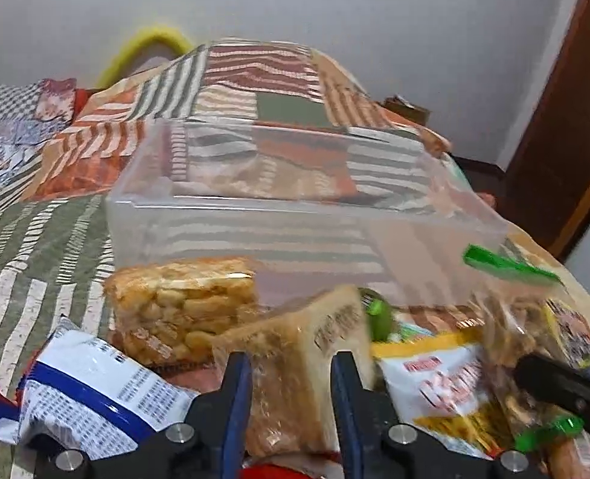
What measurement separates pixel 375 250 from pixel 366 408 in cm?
13.8

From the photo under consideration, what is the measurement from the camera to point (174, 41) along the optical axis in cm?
130.3

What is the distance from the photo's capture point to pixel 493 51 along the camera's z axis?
165.8 cm

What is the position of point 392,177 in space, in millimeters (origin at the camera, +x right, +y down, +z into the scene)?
(121, -79, 450)

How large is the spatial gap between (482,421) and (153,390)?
15.2cm

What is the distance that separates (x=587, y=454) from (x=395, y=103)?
5.031 feet

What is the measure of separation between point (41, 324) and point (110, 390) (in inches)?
3.89

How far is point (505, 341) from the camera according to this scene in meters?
0.152

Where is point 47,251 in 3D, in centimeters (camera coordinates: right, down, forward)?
(-17.7, 0.5, 22.4)

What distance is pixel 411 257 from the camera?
22.8cm

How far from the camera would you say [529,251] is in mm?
406

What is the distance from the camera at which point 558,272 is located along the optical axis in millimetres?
386

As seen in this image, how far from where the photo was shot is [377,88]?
1709 millimetres

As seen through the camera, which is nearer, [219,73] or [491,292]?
[491,292]

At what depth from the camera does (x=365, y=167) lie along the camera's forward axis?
0.452 meters

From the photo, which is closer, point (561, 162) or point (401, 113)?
point (401, 113)

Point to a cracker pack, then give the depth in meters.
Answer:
(293, 357), 0.123 meters

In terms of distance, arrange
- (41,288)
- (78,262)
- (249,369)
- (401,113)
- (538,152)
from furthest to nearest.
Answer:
(538,152) > (401,113) > (78,262) > (41,288) > (249,369)
